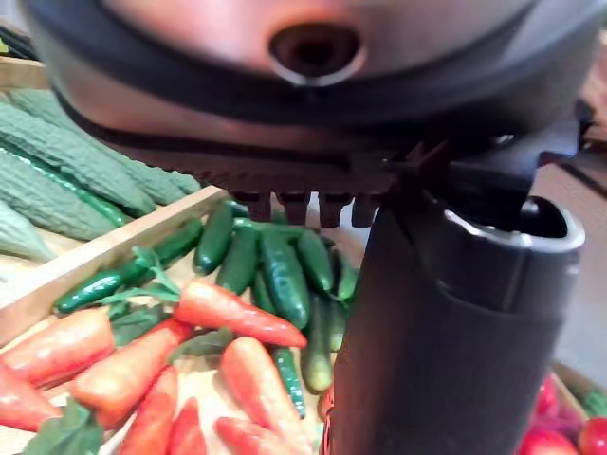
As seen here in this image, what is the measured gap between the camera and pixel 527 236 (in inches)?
1.78

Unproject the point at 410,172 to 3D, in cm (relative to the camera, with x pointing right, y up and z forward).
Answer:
(2.0, 1.5, 6.0)

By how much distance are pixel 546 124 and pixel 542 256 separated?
2.8 centimetres

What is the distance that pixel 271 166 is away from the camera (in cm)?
6.1

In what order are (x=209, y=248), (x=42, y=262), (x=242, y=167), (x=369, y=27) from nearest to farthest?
(x=369, y=27) → (x=242, y=167) → (x=42, y=262) → (x=209, y=248)

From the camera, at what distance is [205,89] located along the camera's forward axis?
0.045m

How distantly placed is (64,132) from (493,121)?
17.08 inches

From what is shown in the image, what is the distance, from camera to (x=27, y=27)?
0.138ft

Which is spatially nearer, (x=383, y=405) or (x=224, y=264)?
(x=383, y=405)

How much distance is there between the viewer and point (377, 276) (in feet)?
0.214

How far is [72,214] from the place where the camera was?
0.292 meters

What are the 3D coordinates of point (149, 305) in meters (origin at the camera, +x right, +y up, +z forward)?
(-0.157, -0.059, 0.265)

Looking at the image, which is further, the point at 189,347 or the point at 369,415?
the point at 189,347

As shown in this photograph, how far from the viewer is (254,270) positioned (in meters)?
0.373

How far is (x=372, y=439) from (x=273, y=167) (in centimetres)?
6.7

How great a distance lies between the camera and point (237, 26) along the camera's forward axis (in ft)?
0.126

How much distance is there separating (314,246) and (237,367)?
23.1 cm

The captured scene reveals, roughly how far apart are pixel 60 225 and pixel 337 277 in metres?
0.343

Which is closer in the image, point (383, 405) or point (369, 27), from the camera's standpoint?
point (369, 27)

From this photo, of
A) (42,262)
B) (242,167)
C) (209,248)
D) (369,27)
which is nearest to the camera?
(369,27)

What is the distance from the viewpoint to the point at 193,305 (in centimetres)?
25.9

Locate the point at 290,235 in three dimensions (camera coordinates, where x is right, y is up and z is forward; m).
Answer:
(-0.042, 0.012, 0.450)

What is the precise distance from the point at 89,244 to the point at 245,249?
0.550ft
